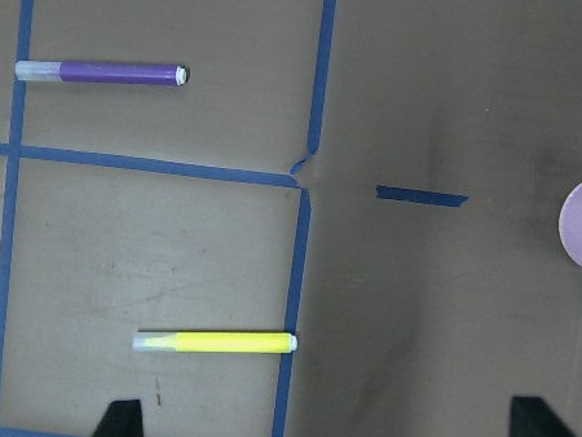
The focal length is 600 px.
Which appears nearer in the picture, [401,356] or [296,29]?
[296,29]

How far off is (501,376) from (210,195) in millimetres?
283

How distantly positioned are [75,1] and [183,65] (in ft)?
0.323

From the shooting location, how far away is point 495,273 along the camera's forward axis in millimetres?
493

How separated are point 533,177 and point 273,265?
0.727 ft

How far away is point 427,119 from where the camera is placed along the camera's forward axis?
0.477 m

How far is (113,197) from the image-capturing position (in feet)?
1.588

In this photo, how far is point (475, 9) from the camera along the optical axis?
466 millimetres

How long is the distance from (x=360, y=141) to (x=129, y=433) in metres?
0.373

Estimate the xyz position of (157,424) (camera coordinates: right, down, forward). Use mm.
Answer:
(-112, 172, 508)

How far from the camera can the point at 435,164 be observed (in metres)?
0.481

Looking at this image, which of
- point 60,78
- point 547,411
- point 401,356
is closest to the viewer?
point 547,411

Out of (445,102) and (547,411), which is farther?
(445,102)

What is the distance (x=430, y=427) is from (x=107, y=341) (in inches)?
10.89

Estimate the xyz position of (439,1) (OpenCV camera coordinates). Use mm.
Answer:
(117, -171, 465)

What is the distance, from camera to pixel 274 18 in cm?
46.7

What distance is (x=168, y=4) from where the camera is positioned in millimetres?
465

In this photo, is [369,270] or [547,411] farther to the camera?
[369,270]

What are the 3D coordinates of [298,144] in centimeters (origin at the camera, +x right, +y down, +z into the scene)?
(0.6, -6.0, 47.9)

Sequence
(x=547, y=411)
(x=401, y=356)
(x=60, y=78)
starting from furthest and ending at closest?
(x=401, y=356) > (x=60, y=78) > (x=547, y=411)

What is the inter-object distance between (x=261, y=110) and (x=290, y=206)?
0.081 m

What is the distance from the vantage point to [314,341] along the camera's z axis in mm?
499

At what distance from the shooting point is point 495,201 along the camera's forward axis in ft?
1.591
